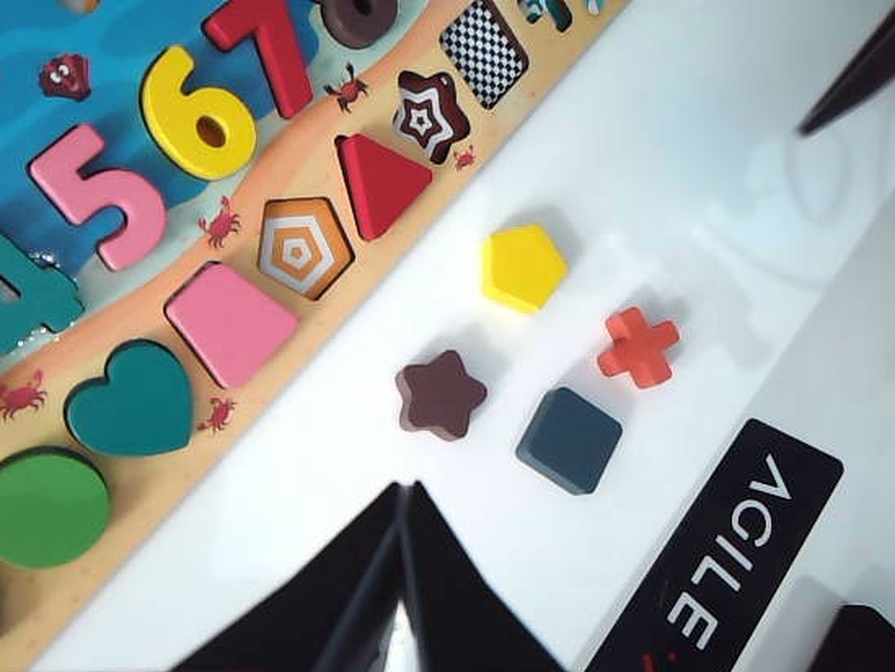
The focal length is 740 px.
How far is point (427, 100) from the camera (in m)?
0.280
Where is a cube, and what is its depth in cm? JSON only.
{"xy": [569, 437], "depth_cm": 28.2}
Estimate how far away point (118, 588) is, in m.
0.233
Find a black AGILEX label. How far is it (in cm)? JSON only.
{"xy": [716, 557], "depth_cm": 35.1}
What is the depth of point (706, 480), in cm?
34.8
